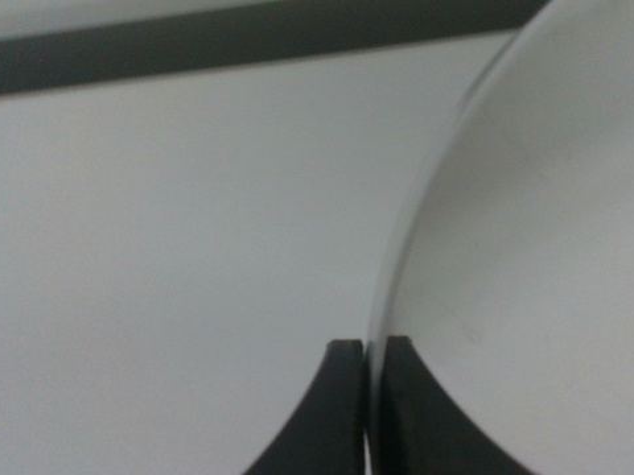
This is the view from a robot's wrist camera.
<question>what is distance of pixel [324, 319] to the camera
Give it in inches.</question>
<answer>Pixel [324, 319] is at a depth of 11.5 in.</answer>
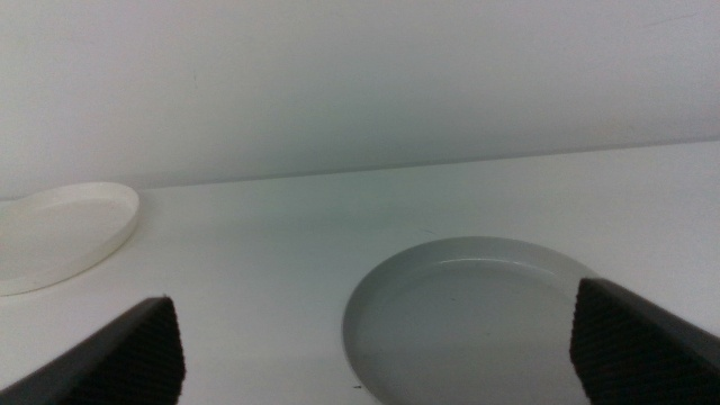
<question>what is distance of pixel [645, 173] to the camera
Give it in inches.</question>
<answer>Pixel [645, 173] is at a depth of 21.0 in.</answer>
